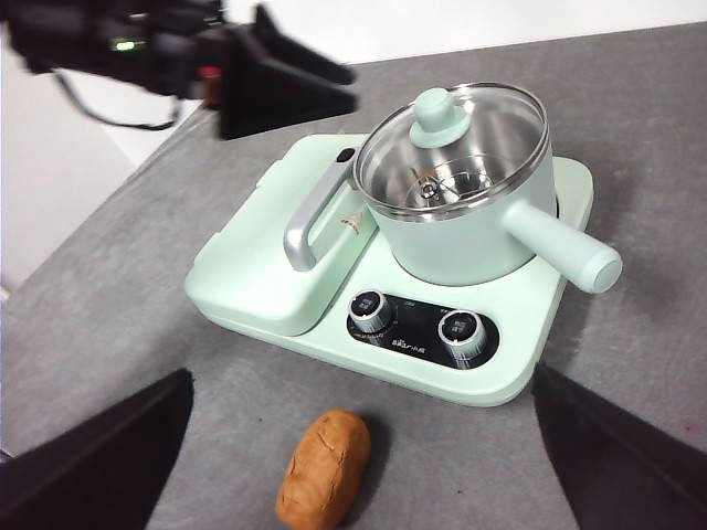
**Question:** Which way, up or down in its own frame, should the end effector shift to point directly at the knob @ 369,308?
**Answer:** down

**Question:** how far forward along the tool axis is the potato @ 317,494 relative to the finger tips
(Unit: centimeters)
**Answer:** 17

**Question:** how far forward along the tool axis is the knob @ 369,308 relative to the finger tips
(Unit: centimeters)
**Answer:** 27

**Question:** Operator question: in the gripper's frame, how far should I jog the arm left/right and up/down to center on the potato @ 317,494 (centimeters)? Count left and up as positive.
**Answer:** [3, -21]

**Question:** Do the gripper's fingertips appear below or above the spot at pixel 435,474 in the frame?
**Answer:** above

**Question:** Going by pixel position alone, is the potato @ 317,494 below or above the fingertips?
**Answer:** below

